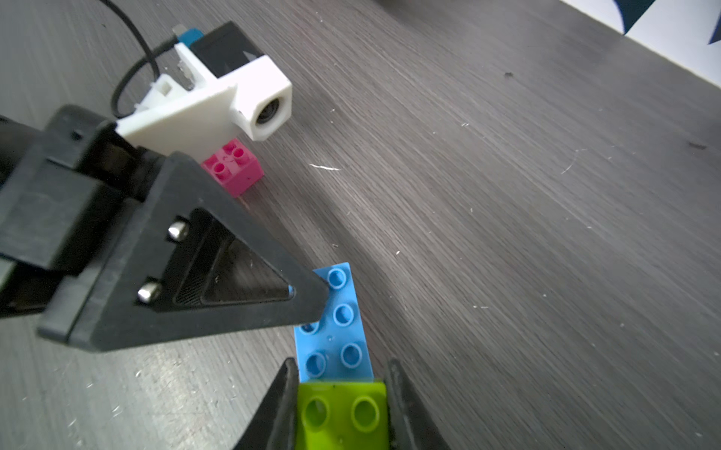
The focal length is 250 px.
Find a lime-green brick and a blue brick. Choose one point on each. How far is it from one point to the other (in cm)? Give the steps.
Lime-green brick: pixel (341, 410), depth ≈ 8.2 cm
Blue brick: pixel (331, 349), depth ≈ 11.0 cm
Offset across the image ≈ 0.8 cm
Depth offset = 11.0 - 8.2 = 2.8 cm
Distance = sqrt(offset across the image^2 + depth offset^2) = sqrt(0.8^2 + 2.8^2) = 2.9 cm
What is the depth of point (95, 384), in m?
0.141
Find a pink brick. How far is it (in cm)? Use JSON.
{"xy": [234, 166], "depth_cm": 17.3}
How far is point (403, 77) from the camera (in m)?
0.232
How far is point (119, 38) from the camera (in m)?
0.260
